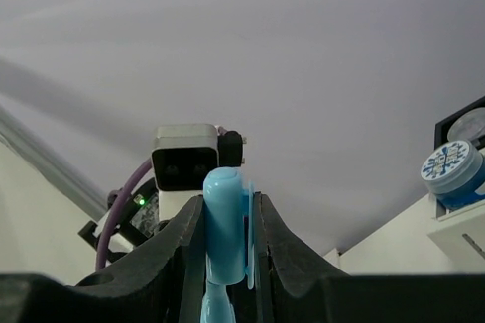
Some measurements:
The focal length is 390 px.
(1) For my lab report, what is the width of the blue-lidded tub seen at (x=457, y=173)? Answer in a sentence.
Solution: It's about 7.2 cm across.
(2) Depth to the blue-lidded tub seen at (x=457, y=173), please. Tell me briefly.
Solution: Looks like 39.0 cm.
